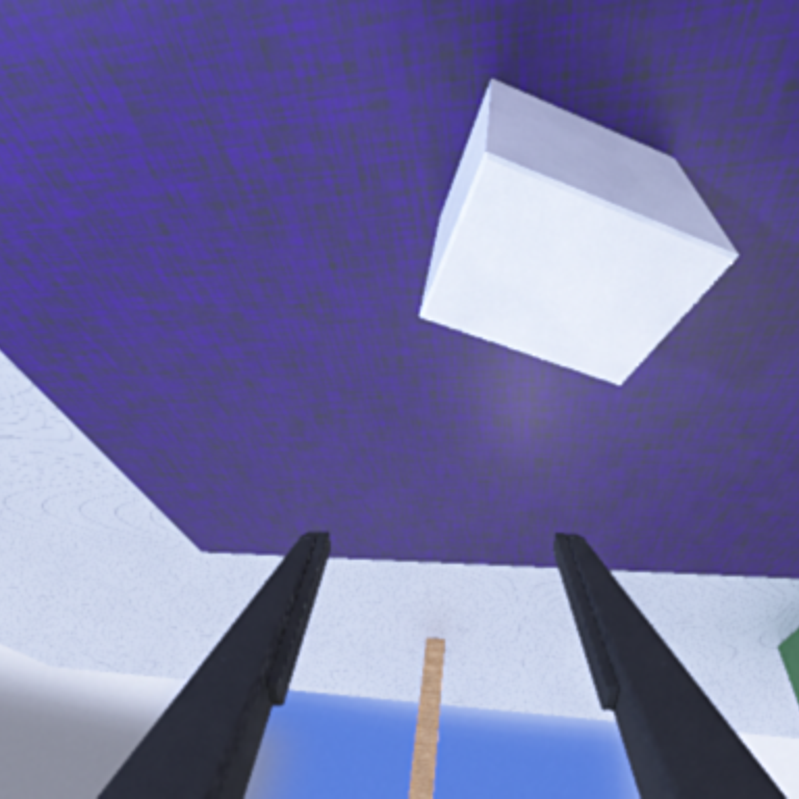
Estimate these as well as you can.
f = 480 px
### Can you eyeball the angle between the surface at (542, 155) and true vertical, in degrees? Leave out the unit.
0

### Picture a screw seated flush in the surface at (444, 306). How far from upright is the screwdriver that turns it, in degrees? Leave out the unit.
0

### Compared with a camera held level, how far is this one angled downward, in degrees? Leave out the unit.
43

